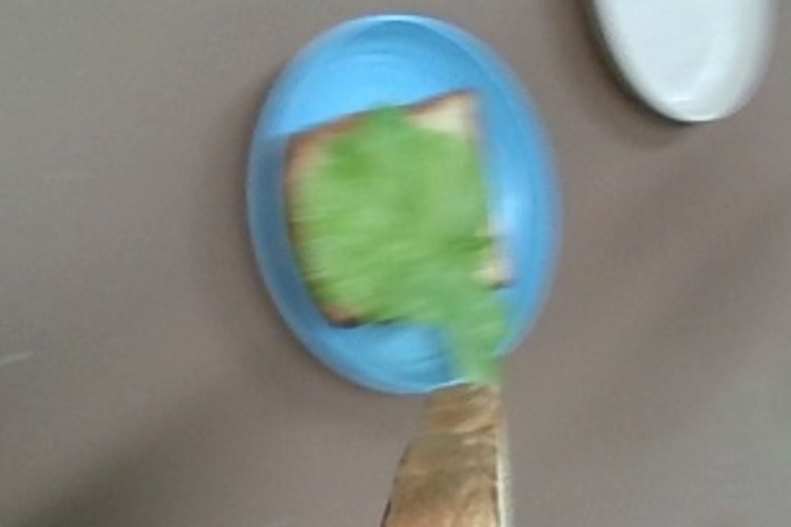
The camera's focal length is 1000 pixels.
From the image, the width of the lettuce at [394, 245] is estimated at 11.3 centimeters.
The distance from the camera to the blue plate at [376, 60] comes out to 53.4 centimeters.
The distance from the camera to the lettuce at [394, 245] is 50.7 centimeters.
